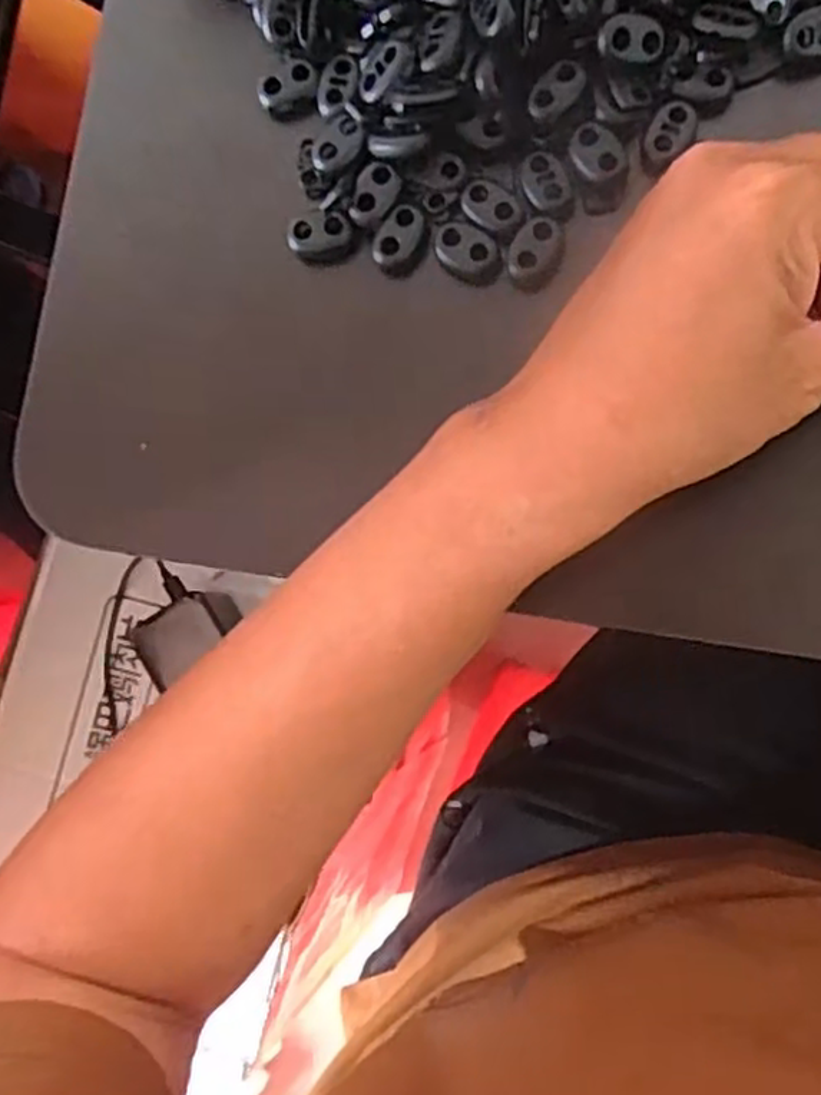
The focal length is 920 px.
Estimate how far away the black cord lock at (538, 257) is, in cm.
28.6
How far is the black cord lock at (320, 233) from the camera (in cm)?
29.8
